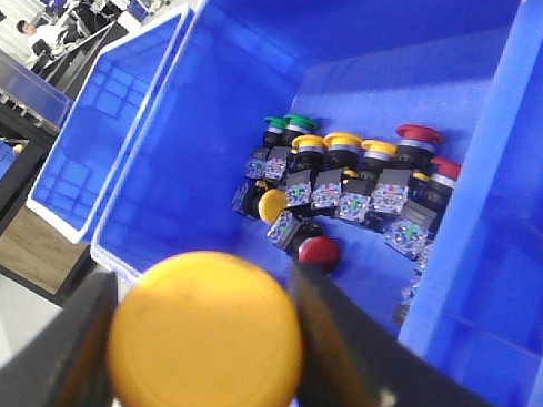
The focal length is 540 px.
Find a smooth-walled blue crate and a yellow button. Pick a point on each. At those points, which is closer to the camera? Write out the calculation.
Smooth-walled blue crate: at (71, 191), depth ≈ 99.6 cm
Yellow button: at (204, 344), depth ≈ 9.4 cm
Comparison: 9.4 < 99.6
Closer to the camera: yellow button
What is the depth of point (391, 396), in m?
0.069
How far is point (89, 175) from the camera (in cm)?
101.0
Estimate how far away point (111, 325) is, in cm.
10.0
